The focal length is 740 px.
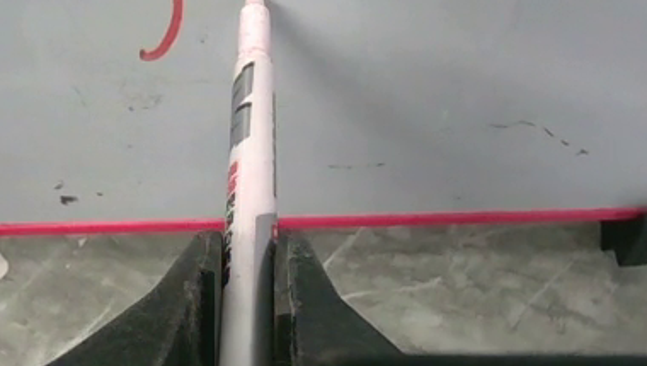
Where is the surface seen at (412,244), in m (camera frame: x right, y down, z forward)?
(0.037, 0.025, 0.310)

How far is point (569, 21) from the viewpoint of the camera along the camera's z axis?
21.8 centimetres

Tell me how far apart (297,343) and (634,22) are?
0.173 metres

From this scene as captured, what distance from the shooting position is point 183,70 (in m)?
0.218

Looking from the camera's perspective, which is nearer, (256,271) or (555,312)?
(256,271)

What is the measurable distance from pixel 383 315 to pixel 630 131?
0.118 meters

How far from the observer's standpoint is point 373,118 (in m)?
0.241

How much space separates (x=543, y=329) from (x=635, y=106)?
0.111 meters

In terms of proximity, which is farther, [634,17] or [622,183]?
[622,183]

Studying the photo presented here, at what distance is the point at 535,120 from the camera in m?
0.249

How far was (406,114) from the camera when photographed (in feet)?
0.791

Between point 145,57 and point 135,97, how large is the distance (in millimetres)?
17

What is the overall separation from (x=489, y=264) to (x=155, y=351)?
24.4 cm

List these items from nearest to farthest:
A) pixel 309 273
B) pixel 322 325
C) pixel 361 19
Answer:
pixel 322 325 → pixel 309 273 → pixel 361 19

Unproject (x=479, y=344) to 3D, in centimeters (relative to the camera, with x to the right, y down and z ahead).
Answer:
(6.4, 6.7, 31.2)

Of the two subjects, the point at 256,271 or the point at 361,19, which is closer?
the point at 256,271

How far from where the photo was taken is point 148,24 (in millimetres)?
203

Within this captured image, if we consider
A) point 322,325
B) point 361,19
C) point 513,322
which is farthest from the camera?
point 513,322

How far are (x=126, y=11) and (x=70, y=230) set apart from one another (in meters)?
0.104

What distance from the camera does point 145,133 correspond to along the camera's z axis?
0.772 feet

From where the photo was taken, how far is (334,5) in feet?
0.671

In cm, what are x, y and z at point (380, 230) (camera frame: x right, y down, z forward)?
(2.3, 2.0, 30.8)

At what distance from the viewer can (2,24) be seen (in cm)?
19.7
